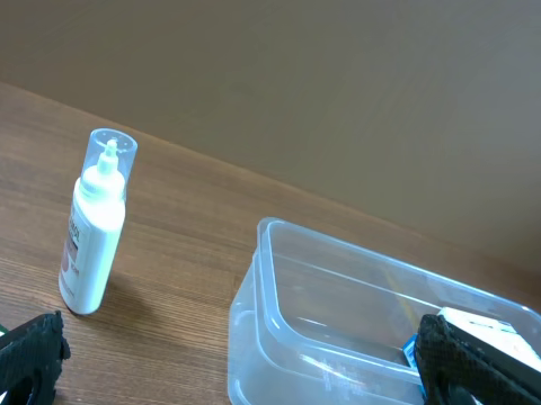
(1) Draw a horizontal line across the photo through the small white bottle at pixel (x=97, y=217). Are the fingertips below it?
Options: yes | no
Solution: yes
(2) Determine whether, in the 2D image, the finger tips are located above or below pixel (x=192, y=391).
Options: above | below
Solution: above
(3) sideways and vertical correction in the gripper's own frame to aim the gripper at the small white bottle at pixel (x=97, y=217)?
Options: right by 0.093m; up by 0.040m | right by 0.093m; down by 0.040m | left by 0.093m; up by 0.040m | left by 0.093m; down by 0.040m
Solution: left by 0.093m; down by 0.040m
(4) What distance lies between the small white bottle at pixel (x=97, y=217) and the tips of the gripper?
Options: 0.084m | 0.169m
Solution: 0.169m
